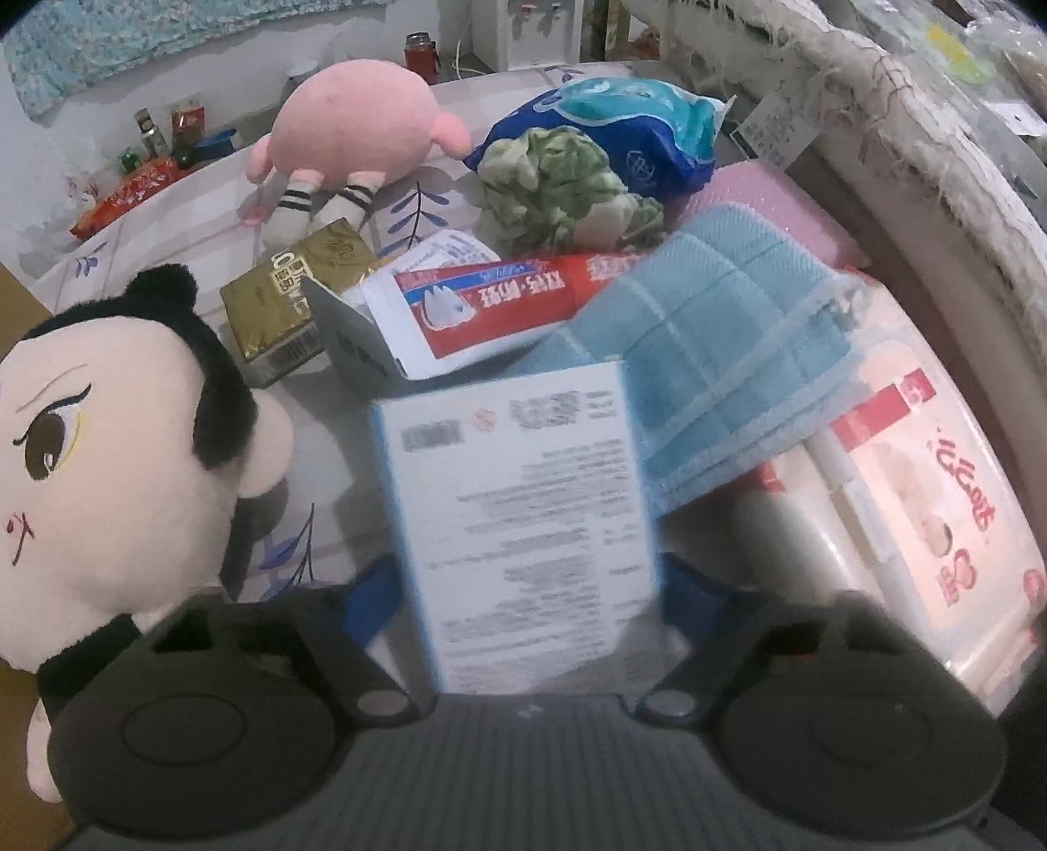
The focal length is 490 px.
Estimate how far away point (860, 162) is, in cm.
16.7
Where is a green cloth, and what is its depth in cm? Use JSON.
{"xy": [557, 190], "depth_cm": 17.1}
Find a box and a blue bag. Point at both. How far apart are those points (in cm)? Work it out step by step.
Box: at (516, 524), depth ≈ 12.4 cm
Blue bag: at (629, 125), depth ≈ 18.4 cm
Offset across the image ≈ 17.0 cm
Depth offset = 18.4 − 12.4 = 6.0 cm
Straight-line distance = √(offset across the image² + depth offset²) = √(17.0² + 6.0²) = 18.0 cm
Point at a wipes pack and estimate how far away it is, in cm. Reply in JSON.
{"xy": [917, 511], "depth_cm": 12.5}
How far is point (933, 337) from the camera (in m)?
0.164
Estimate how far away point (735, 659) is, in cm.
6.5
